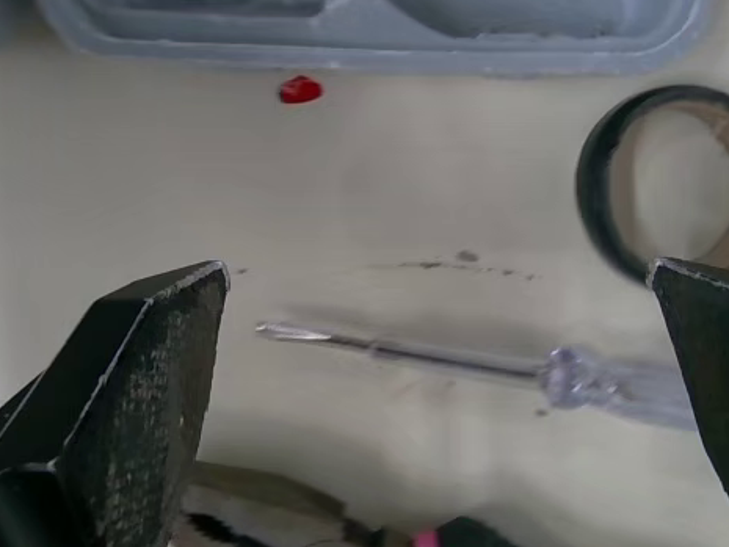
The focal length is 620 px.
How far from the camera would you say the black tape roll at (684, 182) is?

0.128 metres

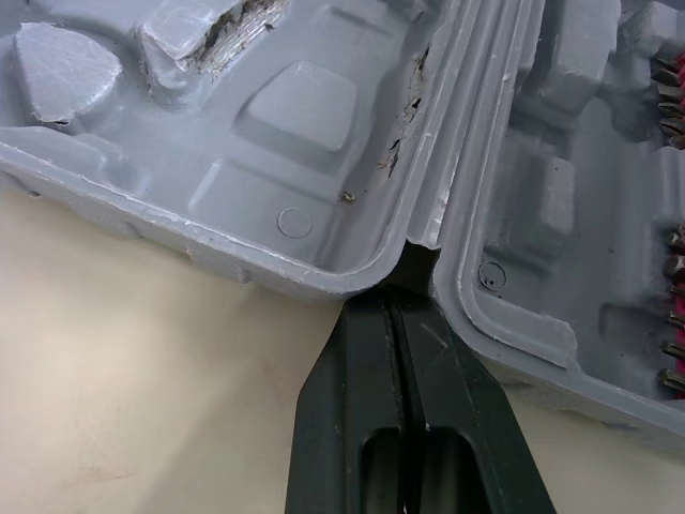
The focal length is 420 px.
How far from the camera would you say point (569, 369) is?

0.078 metres

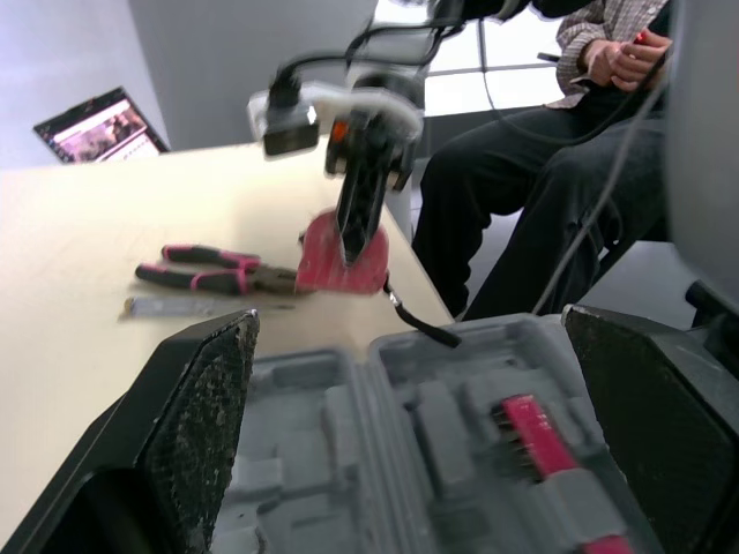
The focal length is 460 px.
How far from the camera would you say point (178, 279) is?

0.364 metres

